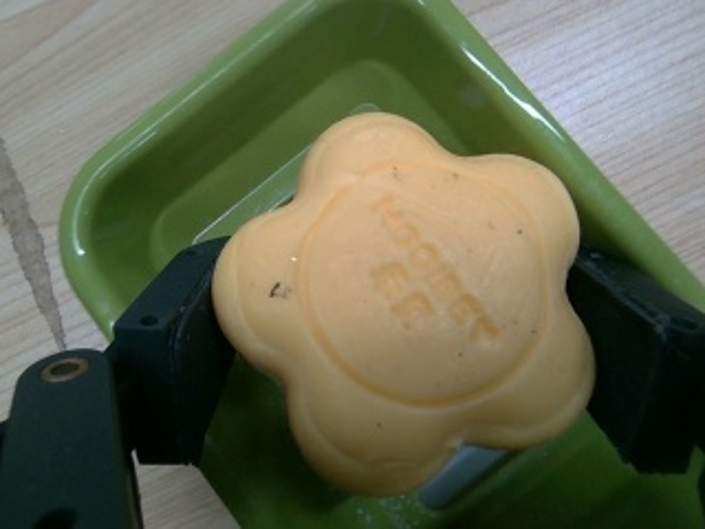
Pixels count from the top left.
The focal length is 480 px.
Prompt: Work out how far the spot at pixel (595, 58) is from the green soap dish at (208, 186).
Response: roughly 10.7 cm

Prompt: For this image, determine the depth of the green soap dish at (208, 186).
Response: roughly 11.9 cm

Prompt: Please tell me the depth of the spot at pixel (60, 186) as seen from the camera.
Response: roughly 13.3 cm

Prompt: Which is farther away in this picture, the spot at pixel (415, 256) or the spot at pixel (595, 58)?
Response: the spot at pixel (595, 58)

Prompt: Guess how far the spot at pixel (166, 364) is from the lens.
Response: roughly 6.8 cm

Prompt: Quick sanity check: the orange flower-shaped soap at (404, 298) more than 5 cm out from the camera?
Response: yep

Prompt: Find the distance between the spot at pixel (128, 58) and the camera.
Response: roughly 13.5 cm

